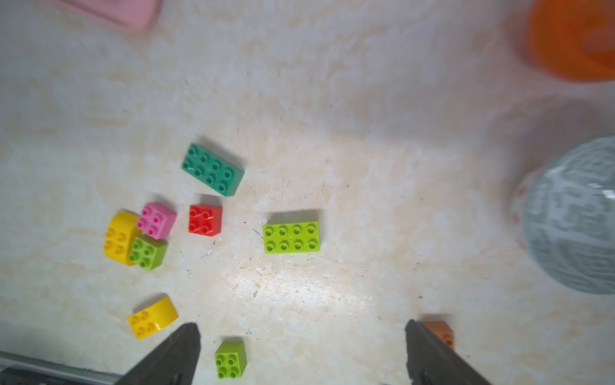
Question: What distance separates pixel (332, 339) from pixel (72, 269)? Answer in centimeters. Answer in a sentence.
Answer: Pixel (332, 339) and pixel (72, 269) sit about 37.3 centimeters from each other.

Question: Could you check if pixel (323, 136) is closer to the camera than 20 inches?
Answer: Yep

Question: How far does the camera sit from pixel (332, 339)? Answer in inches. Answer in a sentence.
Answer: Looking through the camera, pixel (332, 339) is about 10.5 inches away.

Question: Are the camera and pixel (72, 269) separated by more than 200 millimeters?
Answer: Yep

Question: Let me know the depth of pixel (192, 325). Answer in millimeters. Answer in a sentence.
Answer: The estimated depth of pixel (192, 325) from the camera is 88 millimeters.

